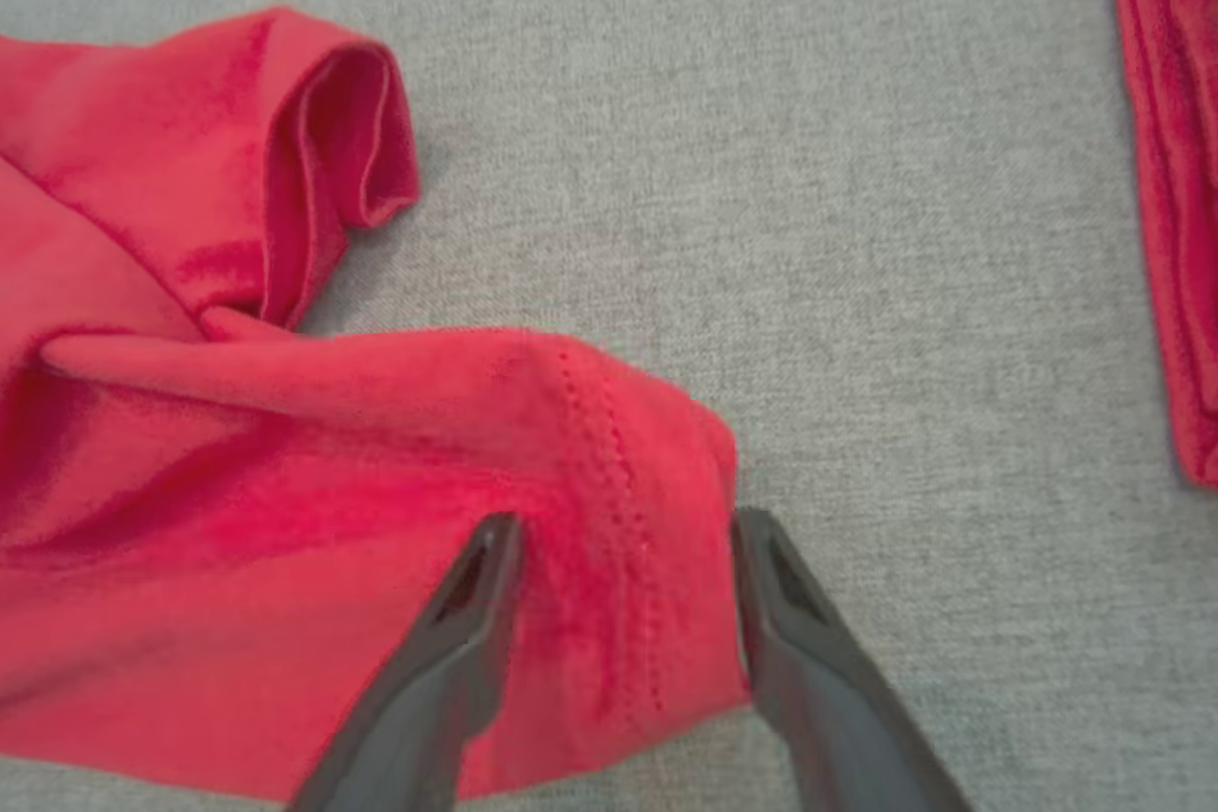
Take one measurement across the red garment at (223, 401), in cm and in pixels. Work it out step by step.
Real size ≈ 14.9 cm
Edge pixels: (220, 24), (228, 790)
Apparent size = √((228 − 220)² + (790 − 24)²) = 766 px
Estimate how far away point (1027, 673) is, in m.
0.107
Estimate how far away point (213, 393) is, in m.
0.102
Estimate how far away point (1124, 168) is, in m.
0.123
